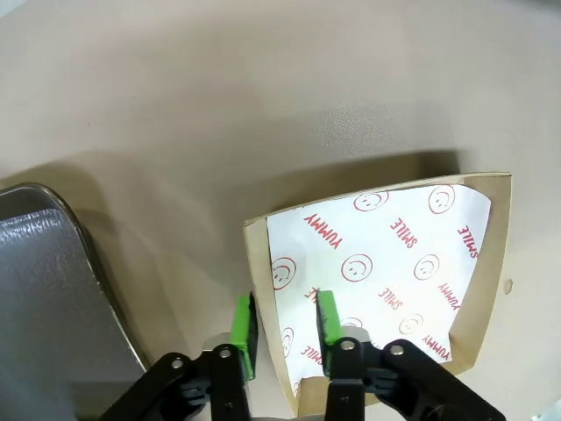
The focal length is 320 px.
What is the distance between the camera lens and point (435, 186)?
15.1 centimetres

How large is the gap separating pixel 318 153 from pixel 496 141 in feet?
0.35

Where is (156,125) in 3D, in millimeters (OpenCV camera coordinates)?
(-58, -41, 137)

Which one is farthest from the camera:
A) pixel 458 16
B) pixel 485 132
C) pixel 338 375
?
pixel 485 132

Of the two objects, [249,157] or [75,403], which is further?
[75,403]

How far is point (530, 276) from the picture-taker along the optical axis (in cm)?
18.9

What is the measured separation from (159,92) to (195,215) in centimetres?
6.2

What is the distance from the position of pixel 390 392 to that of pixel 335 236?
0.09 m

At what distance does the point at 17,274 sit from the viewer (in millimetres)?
154

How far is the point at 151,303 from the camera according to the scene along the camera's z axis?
0.560ft

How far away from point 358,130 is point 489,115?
8.1 centimetres

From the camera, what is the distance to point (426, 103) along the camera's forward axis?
0.462 ft

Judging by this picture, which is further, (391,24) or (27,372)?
(27,372)

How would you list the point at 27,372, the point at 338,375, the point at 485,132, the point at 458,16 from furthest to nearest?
the point at 27,372 → the point at 485,132 → the point at 458,16 → the point at 338,375

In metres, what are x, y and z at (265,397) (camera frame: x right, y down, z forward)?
(-0.011, 0.134, 0.206)

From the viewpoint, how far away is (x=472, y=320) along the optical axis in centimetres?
17.3

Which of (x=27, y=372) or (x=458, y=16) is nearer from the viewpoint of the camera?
(x=458, y=16)

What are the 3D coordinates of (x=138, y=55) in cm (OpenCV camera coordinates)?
(-6.5, -7.4, 12.4)

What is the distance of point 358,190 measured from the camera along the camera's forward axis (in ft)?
0.51

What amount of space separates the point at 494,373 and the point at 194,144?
0.32 meters

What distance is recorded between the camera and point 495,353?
0.716ft

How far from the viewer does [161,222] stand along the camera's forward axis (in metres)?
0.15

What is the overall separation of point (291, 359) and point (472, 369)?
174 mm
